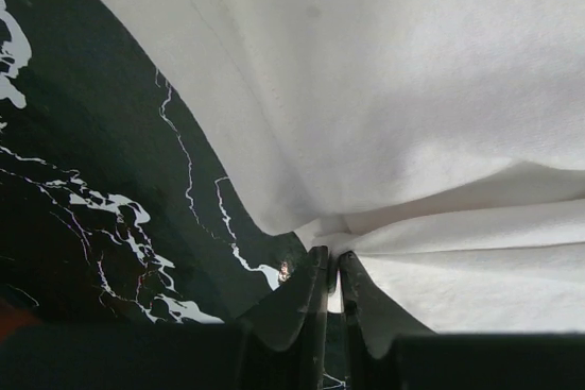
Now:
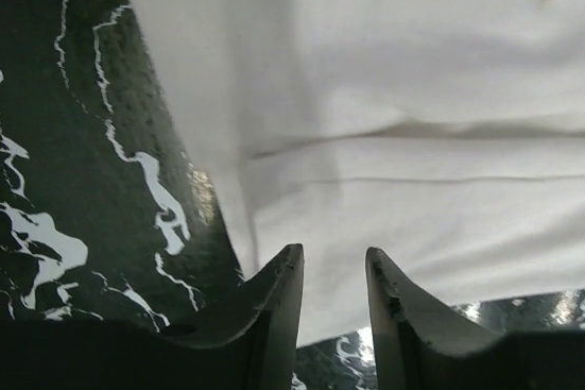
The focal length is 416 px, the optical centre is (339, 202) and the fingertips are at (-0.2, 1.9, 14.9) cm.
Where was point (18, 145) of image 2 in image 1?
[166, 259]
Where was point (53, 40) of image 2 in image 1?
[184, 192]
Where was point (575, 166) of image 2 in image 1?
out of view
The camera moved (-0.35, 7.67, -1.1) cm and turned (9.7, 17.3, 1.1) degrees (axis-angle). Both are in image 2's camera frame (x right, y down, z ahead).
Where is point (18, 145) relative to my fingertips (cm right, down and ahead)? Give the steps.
In image 1: (166, 259)
Lens distortion: small
Corrected for the turn = (166, 259) rotated by (-9.7, -17.3, -1.1) degrees = (-20, 360)
Parallax in y = 360 - 145 = 215 px
Pixels from centre = 360 - 202 = 158 px
Depth = (focal length * move down - pixels from centre * move ahead) / parallax = (416 * 7.67 - 158 * (-1.1)) / 215 = (3190.72 - (-173.8)) / 215 = 3364.52 / 215 = 15.6 cm
Right of the camera ~ -12.2 cm
Down from the camera ~ -2.2 cm
From the fingertips = (right, down, depth) - fingertips = (-12.2, -2.2, 15.6) - (-0.2, 1.9, 14.9) = (-12.0, -4.1, 0.7) cm
Between the fingers? no
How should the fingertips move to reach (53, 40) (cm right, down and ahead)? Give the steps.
In image 1: (184, 192)
Lens distortion: small
Corrected for the turn = (184, 192) rotated by (-9.7, -17.3, -1.1) degrees = (14, 273)
Parallax in y = 273 - 40 = 233 px
Pixels from centre = 273 - 202 = 71 px
Depth = (focal length * move down - pixels from centre * move ahead) / parallax = (416 * 7.67 - 71 * (-1.1)) / 233 = (3190.72 - (-78.1)) / 233 = 3268.82 / 233 = 14.0 cm
Right of the camera ~ -9.8 cm
Down from the camera ~ -5.5 cm
From the fingertips = (right, down, depth) - fingertips = (-9.8, -5.5, 14.0) - (-0.2, 1.9, 14.9) = (-9.6, -7.4, -0.9) cm
Between the fingers? no
